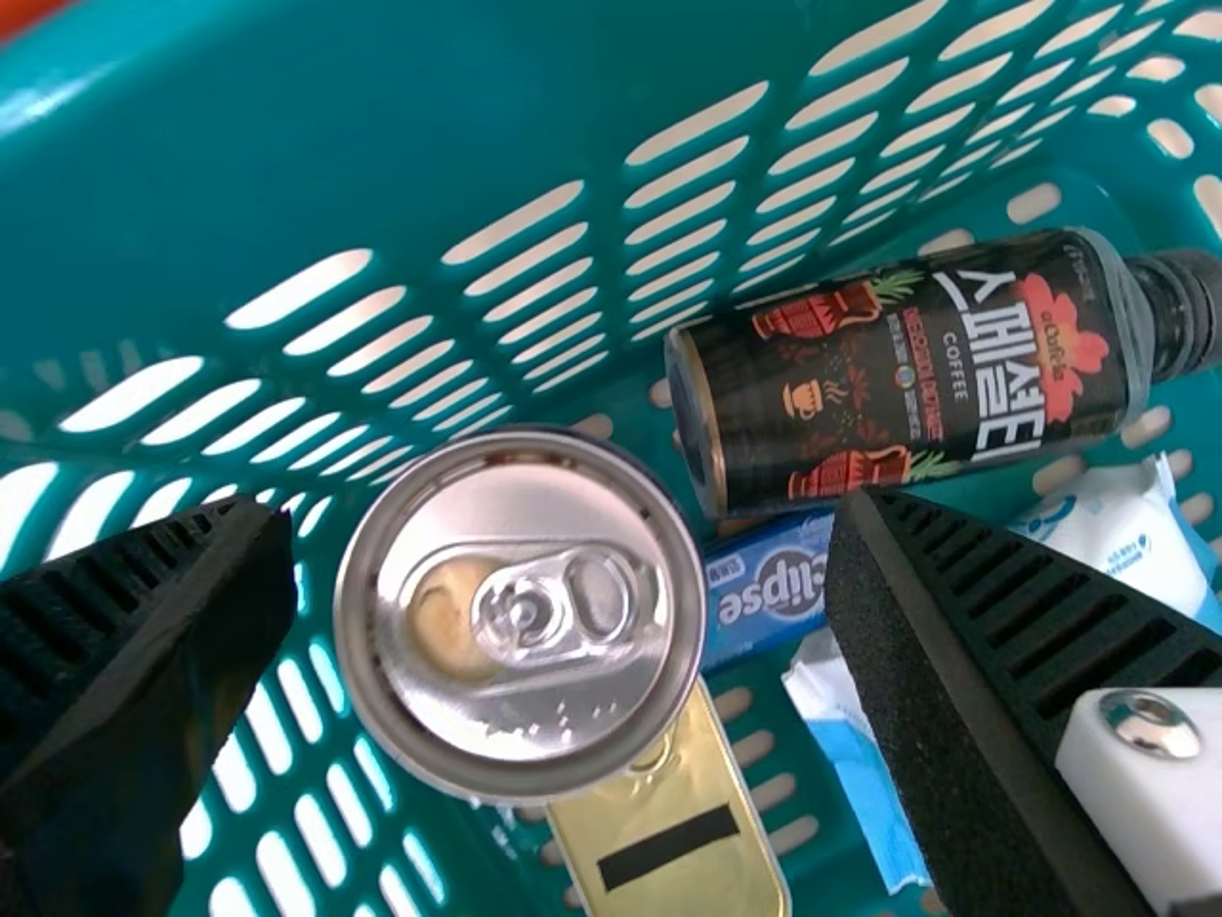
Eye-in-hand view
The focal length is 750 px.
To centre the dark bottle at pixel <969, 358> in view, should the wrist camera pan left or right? right
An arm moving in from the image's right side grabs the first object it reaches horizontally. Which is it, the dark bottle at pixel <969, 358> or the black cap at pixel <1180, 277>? the black cap
